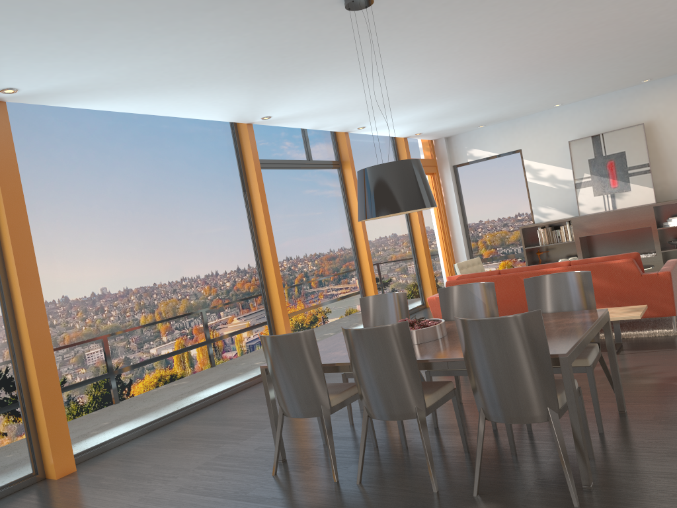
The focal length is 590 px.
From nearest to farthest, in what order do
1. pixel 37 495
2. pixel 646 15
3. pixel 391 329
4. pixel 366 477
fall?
pixel 391 329 → pixel 366 477 → pixel 37 495 → pixel 646 15

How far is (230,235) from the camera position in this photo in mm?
7059

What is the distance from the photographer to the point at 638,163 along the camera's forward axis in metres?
9.69

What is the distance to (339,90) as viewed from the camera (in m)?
6.56

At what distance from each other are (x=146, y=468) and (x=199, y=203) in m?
3.08

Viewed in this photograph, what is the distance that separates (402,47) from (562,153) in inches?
244

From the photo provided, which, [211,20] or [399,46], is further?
[399,46]

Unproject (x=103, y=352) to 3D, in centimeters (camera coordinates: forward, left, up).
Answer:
(550, 220, -97)

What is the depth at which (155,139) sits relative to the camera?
635 cm

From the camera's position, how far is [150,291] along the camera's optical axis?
19.7 feet

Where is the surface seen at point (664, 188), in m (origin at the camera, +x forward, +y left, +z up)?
(9.74, -5.41, 1.00)

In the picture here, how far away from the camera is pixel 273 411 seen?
4215 mm

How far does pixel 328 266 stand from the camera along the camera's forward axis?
8597 mm

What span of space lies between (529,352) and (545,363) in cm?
10

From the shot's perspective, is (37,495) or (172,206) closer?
(37,495)

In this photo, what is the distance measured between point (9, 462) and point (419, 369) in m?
3.48

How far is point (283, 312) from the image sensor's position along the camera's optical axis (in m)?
7.35

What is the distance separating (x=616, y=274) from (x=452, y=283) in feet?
5.72

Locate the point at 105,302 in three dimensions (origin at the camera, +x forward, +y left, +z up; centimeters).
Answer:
(558, 222, -51)

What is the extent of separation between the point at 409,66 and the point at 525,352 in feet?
13.0

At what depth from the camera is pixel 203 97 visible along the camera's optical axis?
5836 millimetres

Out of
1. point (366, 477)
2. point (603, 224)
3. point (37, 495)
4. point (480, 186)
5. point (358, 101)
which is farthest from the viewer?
point (480, 186)

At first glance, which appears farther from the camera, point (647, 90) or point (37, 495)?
point (647, 90)
